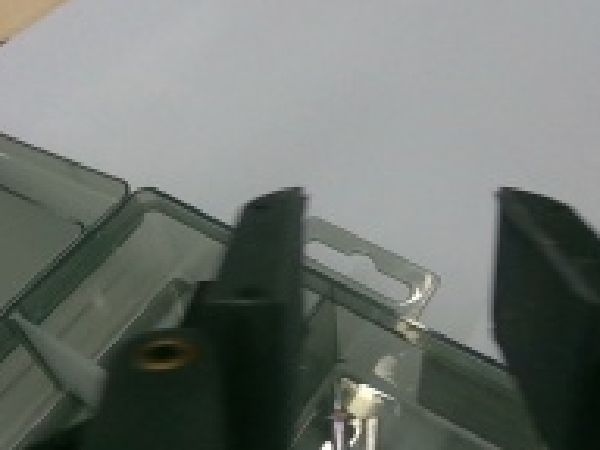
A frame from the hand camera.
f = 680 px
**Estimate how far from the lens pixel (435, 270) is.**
0.220 metres.

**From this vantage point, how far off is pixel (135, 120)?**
0.278 metres.

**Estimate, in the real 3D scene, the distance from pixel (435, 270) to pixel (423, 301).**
0.051 metres.

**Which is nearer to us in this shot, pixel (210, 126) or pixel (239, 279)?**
Pixel (239, 279).

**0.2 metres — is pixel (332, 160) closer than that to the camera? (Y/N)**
N.

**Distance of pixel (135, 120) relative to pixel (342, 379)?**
0.142 metres.

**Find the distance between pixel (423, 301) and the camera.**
0.171 metres.

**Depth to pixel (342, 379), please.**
0.196 metres.

